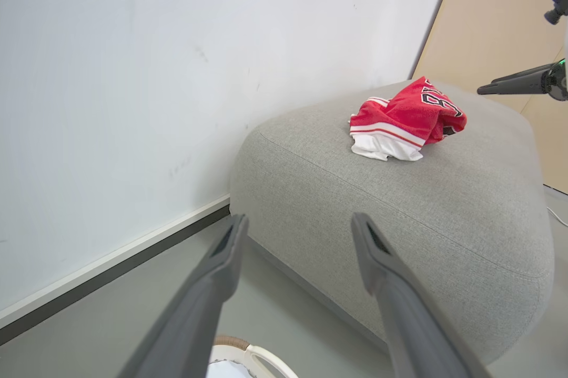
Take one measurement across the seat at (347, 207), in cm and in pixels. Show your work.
True size ≈ 55.7 cm
Edge pixels: (229, 191), (551, 235)
Size in the image = √((551 - 229)² + (235 - 191)²) = 325 px
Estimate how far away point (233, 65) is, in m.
0.529
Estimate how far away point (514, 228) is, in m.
0.347
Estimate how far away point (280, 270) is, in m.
0.574
